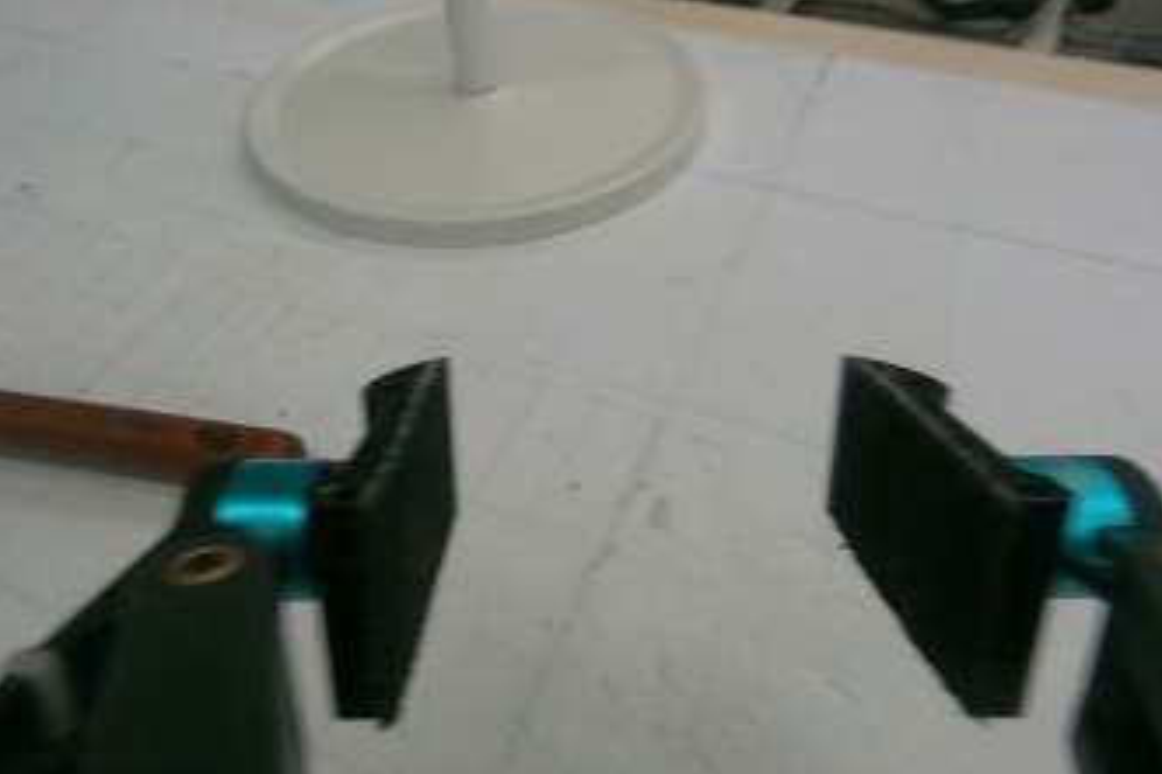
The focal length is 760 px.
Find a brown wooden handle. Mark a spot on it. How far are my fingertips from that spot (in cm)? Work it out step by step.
Where the fingertips would meet: at (626, 432), depth ≈ 11.2 cm
Brown wooden handle: at (141, 443), depth ≈ 20.8 cm
Forward = object depth − fingertip depth = 20.8 − 11.2 = 9.6 cm
Right of the fingertips ≈ -12.5 cm
Down from the fingertips ≈ 0.9 cm
Distance = √(forward² + right² + down²) = √(9.6² + (-12.5)² + 0.9²) = 15.8 cm
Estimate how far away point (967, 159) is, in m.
0.32
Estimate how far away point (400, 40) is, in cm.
38.6
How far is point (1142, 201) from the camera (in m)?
0.30
